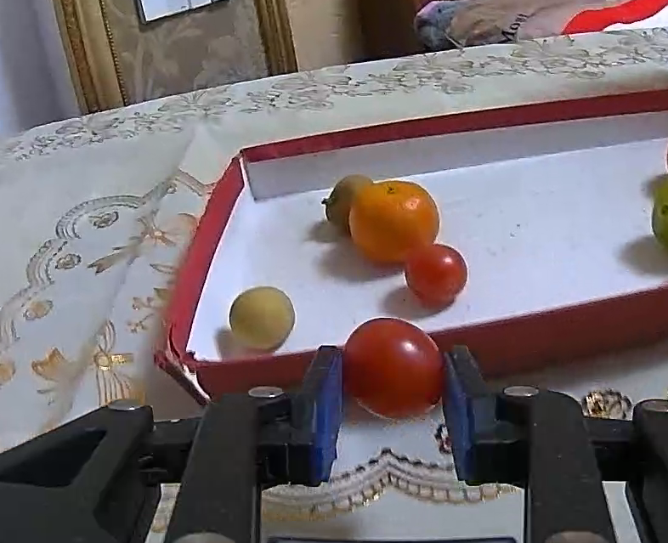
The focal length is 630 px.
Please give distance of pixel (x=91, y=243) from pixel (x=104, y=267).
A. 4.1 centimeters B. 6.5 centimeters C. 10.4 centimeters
A
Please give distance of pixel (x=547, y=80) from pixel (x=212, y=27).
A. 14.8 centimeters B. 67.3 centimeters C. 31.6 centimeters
B
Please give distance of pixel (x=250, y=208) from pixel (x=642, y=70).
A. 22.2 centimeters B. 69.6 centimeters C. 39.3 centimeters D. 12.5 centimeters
C
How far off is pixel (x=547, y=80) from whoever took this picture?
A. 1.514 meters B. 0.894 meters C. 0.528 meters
C
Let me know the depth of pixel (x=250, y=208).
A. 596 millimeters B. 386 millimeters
B
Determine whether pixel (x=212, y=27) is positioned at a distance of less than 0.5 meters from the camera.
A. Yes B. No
B
